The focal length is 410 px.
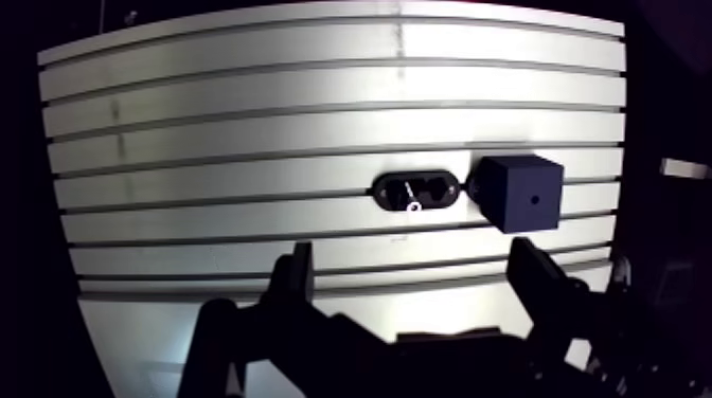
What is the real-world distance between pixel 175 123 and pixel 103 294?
0.270 metres

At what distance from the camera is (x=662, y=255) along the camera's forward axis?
64.39 inches

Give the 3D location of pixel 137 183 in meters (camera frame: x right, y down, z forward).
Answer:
(-0.253, -0.024, 0.460)

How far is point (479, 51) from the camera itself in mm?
435

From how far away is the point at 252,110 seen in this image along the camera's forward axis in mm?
446

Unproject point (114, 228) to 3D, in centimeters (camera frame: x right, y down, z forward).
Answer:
(-29.6, 3.3, 47.5)

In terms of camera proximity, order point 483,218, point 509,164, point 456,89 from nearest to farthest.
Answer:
point 509,164
point 456,89
point 483,218

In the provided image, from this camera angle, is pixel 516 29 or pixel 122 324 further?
pixel 122 324

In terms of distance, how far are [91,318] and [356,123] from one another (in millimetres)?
461

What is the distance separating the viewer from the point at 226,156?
45.8 centimetres

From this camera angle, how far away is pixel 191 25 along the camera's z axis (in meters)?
0.414

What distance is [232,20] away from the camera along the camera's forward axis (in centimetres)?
41.6

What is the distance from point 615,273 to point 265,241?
20.48 inches

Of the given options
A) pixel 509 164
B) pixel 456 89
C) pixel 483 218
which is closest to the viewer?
pixel 509 164

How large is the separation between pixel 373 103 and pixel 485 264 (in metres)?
0.256

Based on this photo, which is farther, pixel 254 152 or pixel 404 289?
pixel 404 289

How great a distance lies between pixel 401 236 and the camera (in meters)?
0.493

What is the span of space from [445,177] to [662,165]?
1.743 meters

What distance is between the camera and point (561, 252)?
51.6 centimetres

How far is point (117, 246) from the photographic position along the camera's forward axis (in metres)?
0.486

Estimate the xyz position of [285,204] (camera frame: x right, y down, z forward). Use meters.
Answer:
(-0.065, 0.002, 0.476)

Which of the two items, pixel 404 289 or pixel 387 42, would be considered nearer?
pixel 387 42

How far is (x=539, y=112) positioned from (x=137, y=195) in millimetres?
514
